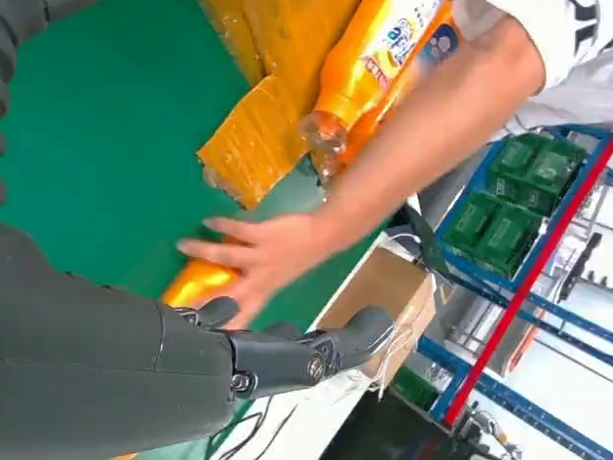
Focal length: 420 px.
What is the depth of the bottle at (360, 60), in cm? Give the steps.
True size ≈ 7.7 cm
Opposite edges: (336, 45), (393, 80)
Apparent size = √((393 - 336)² + (80 - 45)²) = 67 px
Depth = focal length × true size / apparent size = 420 × 7.7 / 67 = 48.3 cm
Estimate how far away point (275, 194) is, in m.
0.550
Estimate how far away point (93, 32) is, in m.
0.312
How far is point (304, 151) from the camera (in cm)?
53.3
